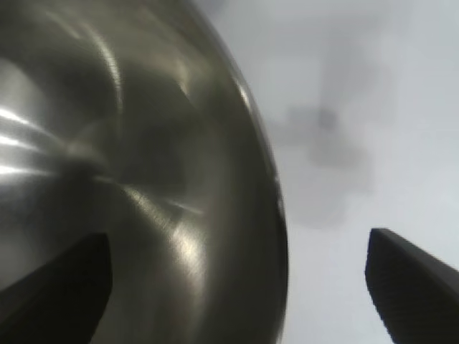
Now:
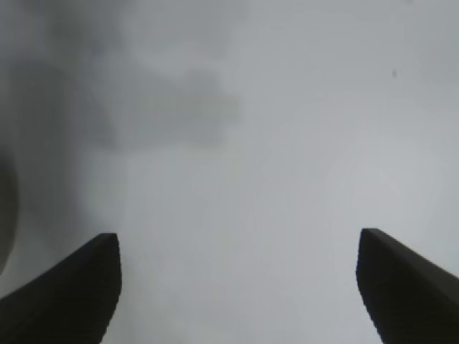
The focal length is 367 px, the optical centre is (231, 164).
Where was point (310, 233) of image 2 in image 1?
out of view
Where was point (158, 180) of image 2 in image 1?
[340, 307]
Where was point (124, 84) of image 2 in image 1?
[322, 142]
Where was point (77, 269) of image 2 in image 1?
on the gripper
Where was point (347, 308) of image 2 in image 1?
out of view
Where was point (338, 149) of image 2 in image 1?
out of view
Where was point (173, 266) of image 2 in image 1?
out of view
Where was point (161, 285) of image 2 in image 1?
out of view
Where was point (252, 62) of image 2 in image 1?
out of view
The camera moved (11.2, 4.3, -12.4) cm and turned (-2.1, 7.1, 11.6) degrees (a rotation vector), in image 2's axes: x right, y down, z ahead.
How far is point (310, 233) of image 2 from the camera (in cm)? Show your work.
Match in image 1: out of view, so can't triangulate
Depth ≈ 32.7 cm
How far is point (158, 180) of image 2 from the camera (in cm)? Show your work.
Match in image 1: (340, 307)
Lens distortion: small
Corrected for the turn = (340, 307) rotated by (2.1, -7.1, -11.6) degrees = (315, 268)
Shift in x = 315 − 158 = 157 px
Pixels from centre = 315 − 231 = 84 px
Depth = (focal length × move right − pixels from centre × move ahead) ÷ shift = (367 × 11.2 − 84 × (-12.4)) ÷ 157 = (4110.4 − (-1041.6)) ÷ 157 = 5152 ÷ 157 = 32.8 cm
